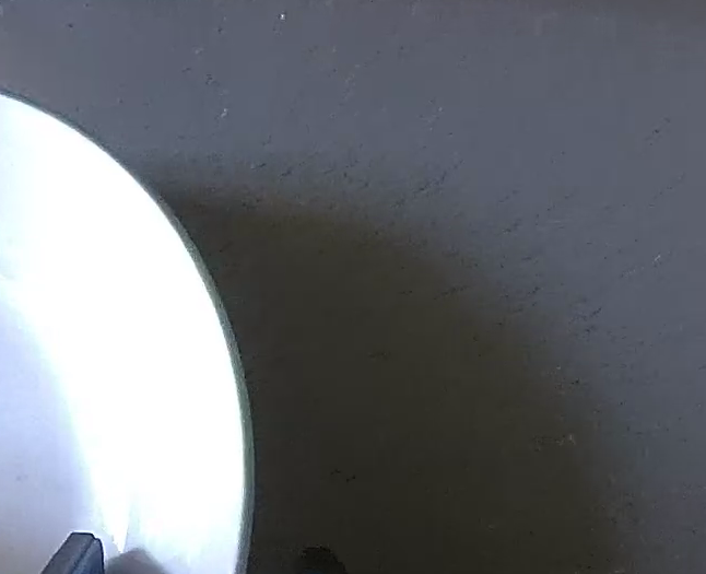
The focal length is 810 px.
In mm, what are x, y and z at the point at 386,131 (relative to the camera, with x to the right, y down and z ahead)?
(10, -43, 225)

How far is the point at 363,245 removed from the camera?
8.36 inches

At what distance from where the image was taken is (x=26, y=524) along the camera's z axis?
14.6 centimetres

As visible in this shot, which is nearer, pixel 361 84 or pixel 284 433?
pixel 284 433

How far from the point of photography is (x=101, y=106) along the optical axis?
0.741ft

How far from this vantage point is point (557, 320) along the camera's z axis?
20.4cm

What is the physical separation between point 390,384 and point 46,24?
0.156m

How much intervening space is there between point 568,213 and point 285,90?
0.283 ft

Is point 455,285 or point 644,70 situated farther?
point 644,70

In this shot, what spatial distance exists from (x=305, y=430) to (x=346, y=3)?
133 millimetres

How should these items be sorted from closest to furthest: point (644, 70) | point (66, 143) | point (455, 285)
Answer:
point (66, 143) < point (455, 285) < point (644, 70)

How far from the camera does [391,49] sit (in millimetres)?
236

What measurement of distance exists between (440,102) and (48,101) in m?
0.115

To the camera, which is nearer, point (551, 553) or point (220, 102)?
point (551, 553)

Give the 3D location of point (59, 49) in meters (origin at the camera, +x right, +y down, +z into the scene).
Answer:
(-0.088, -0.076, 0.234)

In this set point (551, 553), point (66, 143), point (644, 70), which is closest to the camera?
point (66, 143)

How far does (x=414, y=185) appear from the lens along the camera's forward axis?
21.9 cm

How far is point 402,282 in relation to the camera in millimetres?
209

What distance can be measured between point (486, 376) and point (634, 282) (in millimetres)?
49

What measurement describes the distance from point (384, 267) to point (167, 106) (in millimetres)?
78

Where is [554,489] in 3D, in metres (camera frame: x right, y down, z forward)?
(0.049, 0.046, 0.185)

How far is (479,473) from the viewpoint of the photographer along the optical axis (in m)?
0.188

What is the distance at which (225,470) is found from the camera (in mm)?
123
